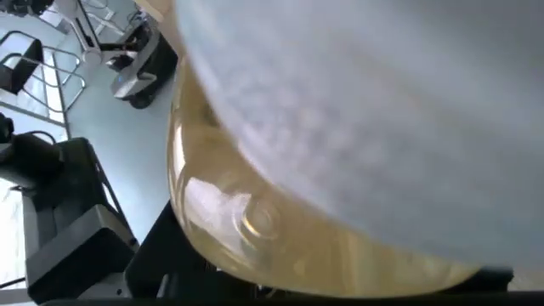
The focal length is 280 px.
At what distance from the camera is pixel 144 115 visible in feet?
6.274

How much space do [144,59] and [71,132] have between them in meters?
1.187

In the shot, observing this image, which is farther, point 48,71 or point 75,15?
point 48,71

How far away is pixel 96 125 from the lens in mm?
2186

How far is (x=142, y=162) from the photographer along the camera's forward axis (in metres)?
1.745

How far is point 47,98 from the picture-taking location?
2589 mm

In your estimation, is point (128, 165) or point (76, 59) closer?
point (128, 165)

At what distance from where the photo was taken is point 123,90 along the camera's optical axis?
68.54 inches

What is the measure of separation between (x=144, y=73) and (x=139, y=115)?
13.11 inches

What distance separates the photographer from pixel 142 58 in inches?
68.06

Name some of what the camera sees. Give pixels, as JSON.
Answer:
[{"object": "bottle", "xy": [323, 229]}]

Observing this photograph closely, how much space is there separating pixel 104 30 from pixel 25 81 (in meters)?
0.860

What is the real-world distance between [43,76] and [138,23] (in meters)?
1.623

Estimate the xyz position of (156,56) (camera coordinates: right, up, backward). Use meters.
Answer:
(-0.718, 0.595, -1.720)

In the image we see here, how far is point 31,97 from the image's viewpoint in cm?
255.9

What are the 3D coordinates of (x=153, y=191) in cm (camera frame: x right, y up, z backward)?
(-68.9, -23.2, -160.6)

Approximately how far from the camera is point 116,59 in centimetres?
181.9
